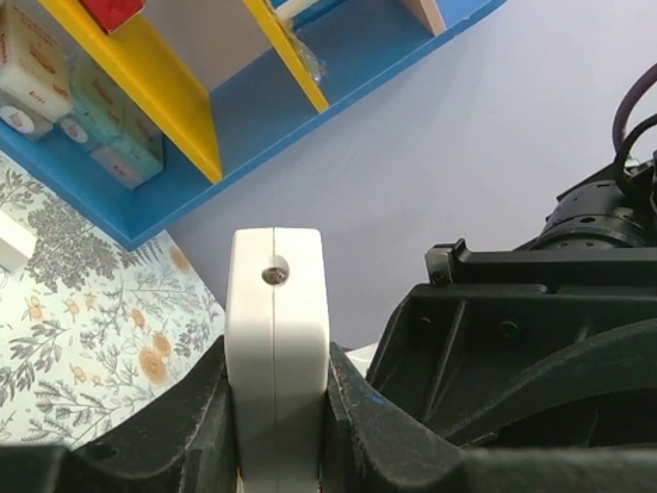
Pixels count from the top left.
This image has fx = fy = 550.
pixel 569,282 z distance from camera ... 7.6 inches
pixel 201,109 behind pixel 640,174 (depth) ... 15.2 inches
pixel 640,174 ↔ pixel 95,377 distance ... 16.4 inches
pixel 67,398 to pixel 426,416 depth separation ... 9.7 inches
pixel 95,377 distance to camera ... 17.8 inches
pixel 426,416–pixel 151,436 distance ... 4.1 inches
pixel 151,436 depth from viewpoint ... 3.0 inches
